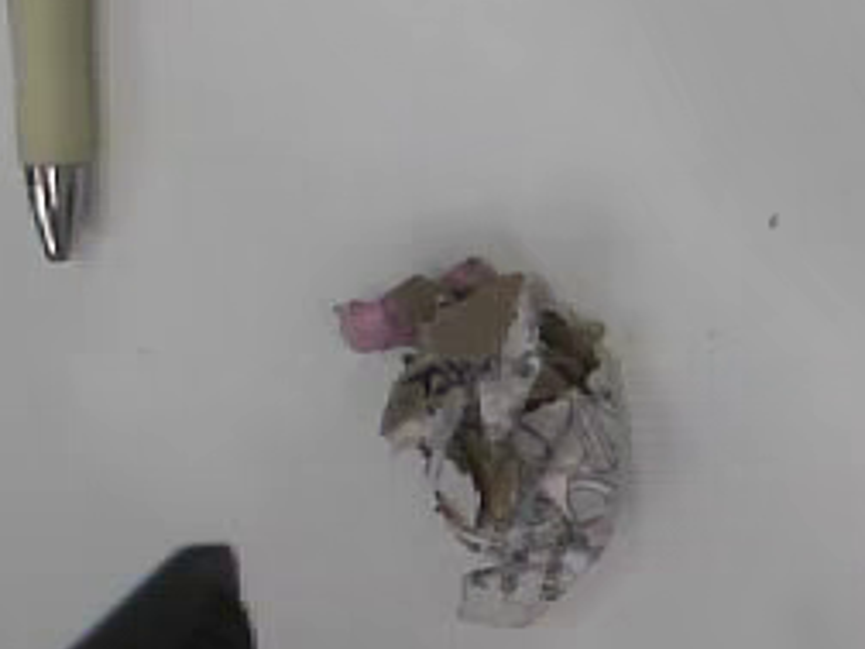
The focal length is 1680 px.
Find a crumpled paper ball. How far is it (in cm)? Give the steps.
Pixel: (506, 437)
Opposite edges: (445, 269), (575, 579)
Apparent size = sqrt((575 - 445)^2 + (579 - 269)^2) = 336 px
True size ≈ 5.4 cm
Depth = focal length * true size / apparent size = 1680 * 5.4 / 336 = 27.0 cm
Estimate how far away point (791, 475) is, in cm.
28.1
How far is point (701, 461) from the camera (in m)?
0.282
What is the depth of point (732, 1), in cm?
27.2
